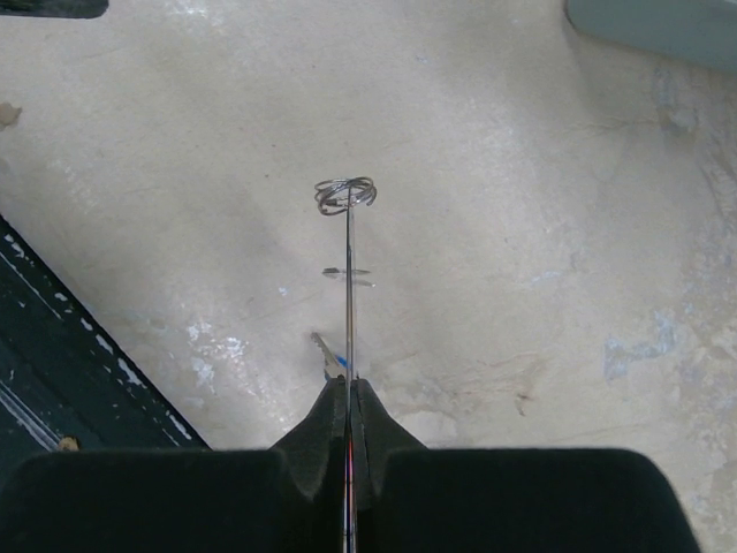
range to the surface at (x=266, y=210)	0.285 m.
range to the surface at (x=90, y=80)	0.258 m.
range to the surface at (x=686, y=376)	0.352 m.
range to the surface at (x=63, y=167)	0.264 m.
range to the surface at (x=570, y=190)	0.312 m.
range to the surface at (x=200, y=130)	0.271 m.
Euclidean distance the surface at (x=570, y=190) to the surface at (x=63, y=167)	0.293 m.
